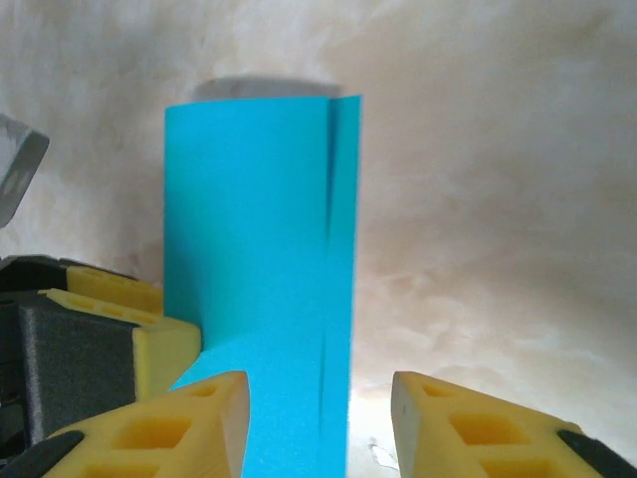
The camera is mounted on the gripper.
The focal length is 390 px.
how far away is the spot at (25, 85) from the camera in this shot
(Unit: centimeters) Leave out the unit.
31.0
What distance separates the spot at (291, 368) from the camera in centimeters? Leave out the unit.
16.5
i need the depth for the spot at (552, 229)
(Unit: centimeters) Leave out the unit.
11.4
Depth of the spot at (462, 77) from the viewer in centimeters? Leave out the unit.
12.5
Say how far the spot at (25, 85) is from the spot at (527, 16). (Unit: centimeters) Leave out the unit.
36.0
